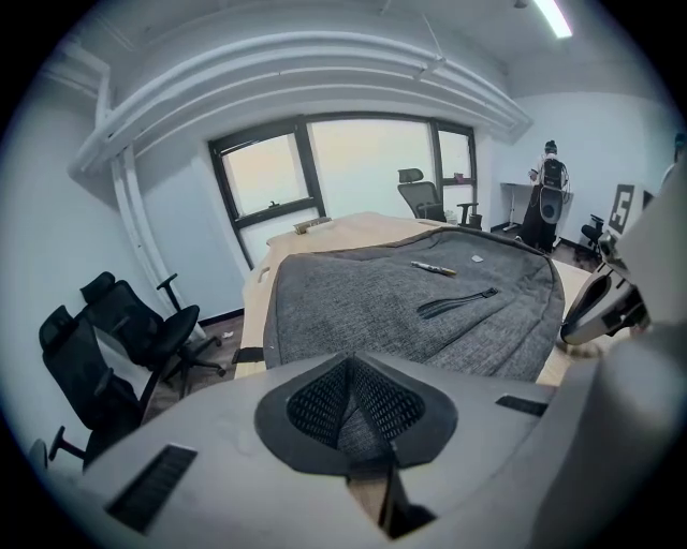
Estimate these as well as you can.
Question: What's the camera's distance to the point at (361, 158)?
Answer: approx. 152 centimetres

Question: Find the depth of the point at (424, 198).
Answer: approx. 161 centimetres

Question: What's the distance between the point at (424, 198) and the point at (195, 284)?
Answer: approx. 255 centimetres

Question: Check whether the distance from the camera to the point at (230, 299) exceeds 270 centimetres.
Answer: no

Question: From the point at (230, 299), how far is the point at (408, 224)?
Answer: approx. 173 centimetres

Question: Depth of the point at (352, 136) from the viewer?
Answer: approx. 141 centimetres

Question: Judging from the image, how far is the point at (352, 136) from the point at (319, 164)?
Answer: approx. 48 centimetres

